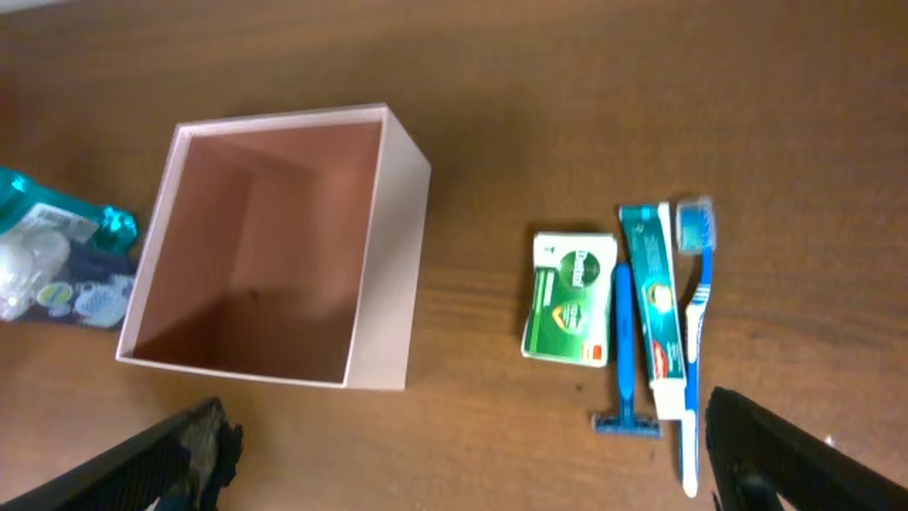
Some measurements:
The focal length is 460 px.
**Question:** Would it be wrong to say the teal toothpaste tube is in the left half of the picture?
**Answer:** yes

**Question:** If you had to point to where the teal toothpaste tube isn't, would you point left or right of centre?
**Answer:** left

